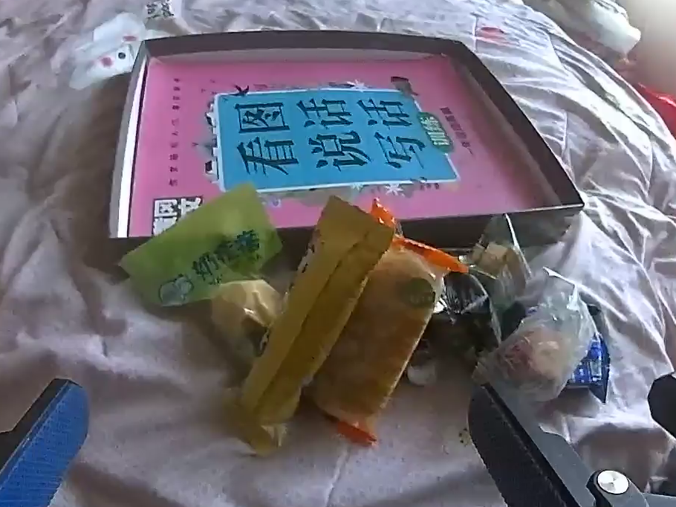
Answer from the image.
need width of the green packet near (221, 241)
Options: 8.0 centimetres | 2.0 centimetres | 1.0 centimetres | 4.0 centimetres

4.0 centimetres

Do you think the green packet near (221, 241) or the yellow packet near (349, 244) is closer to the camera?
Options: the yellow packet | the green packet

the yellow packet

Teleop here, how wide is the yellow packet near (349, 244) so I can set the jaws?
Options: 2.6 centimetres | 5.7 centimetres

2.6 centimetres

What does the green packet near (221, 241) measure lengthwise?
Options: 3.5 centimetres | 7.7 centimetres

7.7 centimetres

